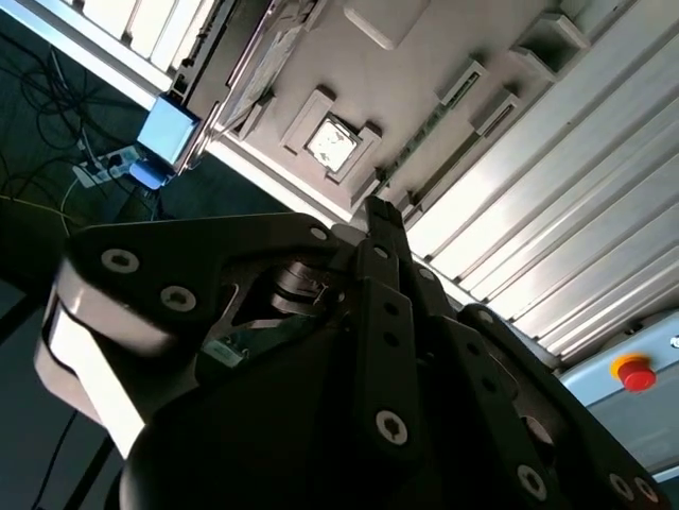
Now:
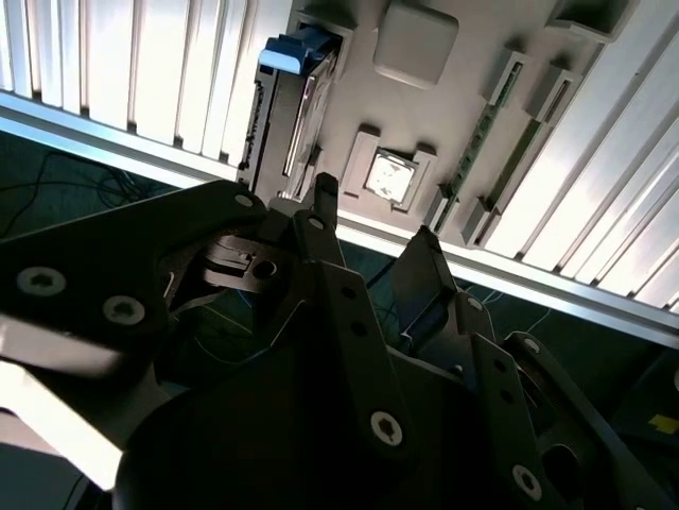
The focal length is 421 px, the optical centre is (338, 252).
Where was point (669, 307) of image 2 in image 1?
[538, 339]
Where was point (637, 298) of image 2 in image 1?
[515, 324]
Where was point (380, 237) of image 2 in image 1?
[305, 201]
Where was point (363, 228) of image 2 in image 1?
[291, 188]
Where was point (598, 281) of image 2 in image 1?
[489, 300]
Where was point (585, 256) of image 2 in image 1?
[484, 274]
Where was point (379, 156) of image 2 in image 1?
[328, 121]
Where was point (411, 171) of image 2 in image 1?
[353, 145]
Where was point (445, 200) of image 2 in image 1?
[376, 181]
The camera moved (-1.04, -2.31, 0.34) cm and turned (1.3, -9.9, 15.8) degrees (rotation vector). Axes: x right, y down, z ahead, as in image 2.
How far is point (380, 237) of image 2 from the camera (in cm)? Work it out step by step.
Same point in image 1: (305, 201)
Lens distortion: small
Without the rotation = (305, 201) rotated by (-1.3, 9.9, -15.8) degrees = (366, 212)
Shift in y = 212 - 237 = -25 px
Pixels from centre = 212 - 252 = -40 px
Depth = (focal length * move down - pixels from centre * move ahead) / shift = (421 * (-2.31) - (-40) * 0.34) / (-25) = (-972.51 - (-13.6)) / (-25) = -958.91 / (-25) = 38.4 cm
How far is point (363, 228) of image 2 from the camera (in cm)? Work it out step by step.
Same point in image 1: (291, 188)
Lens distortion: small
Without the rotation = (291, 188) rotated by (-1.3, 9.9, -15.8) degrees = (349, 203)
Shift in y = 203 - 228 = -25 px
Pixels from centre = 203 - 252 = -49 px
Depth = (focal length * move down - pixels from centre * move ahead) / shift = (421 * (-2.31) - (-49) * 0.34) / (-25) = (-972.51 - (-16.66)) / (-25) = -955.85 / (-25) = 38.2 cm
